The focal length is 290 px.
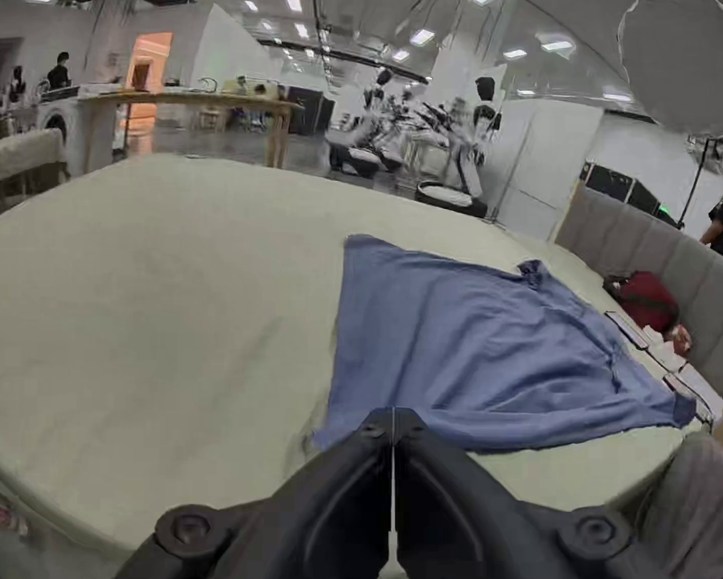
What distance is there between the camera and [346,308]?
0.37 meters

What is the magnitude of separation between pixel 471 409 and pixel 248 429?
21.2 centimetres

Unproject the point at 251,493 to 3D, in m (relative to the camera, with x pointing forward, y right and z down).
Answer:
(0.161, -0.080, 0.140)

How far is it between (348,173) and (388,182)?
0.61 m

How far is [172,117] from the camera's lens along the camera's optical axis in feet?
16.25

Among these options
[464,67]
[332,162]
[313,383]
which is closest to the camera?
[313,383]

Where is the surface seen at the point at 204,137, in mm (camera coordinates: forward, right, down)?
(4710, -3183, -2948)

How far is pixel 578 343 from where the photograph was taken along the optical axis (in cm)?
40.3

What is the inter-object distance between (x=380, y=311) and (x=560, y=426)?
0.873 ft

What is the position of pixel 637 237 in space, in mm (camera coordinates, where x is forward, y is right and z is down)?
(756, 1055, -200)

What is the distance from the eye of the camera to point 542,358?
1.141 feet

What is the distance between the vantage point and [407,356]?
0.32 metres

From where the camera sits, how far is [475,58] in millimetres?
4334

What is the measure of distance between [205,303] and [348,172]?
12.227 ft

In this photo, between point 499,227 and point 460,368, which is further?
point 499,227

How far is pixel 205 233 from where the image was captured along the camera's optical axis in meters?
0.46

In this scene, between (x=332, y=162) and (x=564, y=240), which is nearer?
(x=564, y=240)

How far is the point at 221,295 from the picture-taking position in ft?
1.10

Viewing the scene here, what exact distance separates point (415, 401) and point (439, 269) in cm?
32.4

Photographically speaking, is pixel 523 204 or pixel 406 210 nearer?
pixel 406 210

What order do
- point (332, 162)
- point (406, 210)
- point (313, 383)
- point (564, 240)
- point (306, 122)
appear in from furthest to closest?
1. point (306, 122)
2. point (332, 162)
3. point (564, 240)
4. point (406, 210)
5. point (313, 383)

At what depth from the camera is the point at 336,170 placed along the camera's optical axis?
3.71 metres

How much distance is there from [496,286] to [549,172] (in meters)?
2.92
